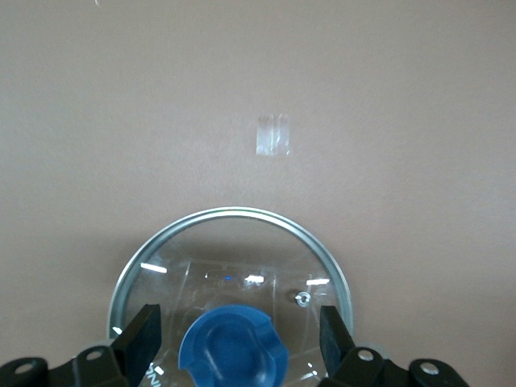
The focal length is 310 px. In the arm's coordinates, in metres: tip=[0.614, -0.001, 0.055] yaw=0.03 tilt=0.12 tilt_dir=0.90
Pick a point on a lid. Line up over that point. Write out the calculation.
Lid: pixel (219, 257)
Spot straight below the gripper: (240, 308)
Offset right in the picture: about -0.013 m
Offset up in the picture: about 0.018 m
Picture right, in the arm's axes = (cos(yaw), sin(yaw)) = (cos(0.03), sin(0.03)) = (1.000, 0.030)
Picture up, in the arm's axes = (-sin(yaw), cos(yaw)) = (-0.030, 1.000)
Move = offset right * picture right + offset up * picture up = -0.013 * (1.000, 0.030) + 0.018 * (-0.030, 1.000) = (-0.014, 0.018) m
Goal = tip + move = (0.614, -0.001) + (-0.014, 0.018) = (0.600, 0.017) m
Distance to move = sqrt((-0.014)^2 + 0.018^2) = 0.023 m
Already lined up (within 0.02 m)? 0.023 >= 0.02, so no
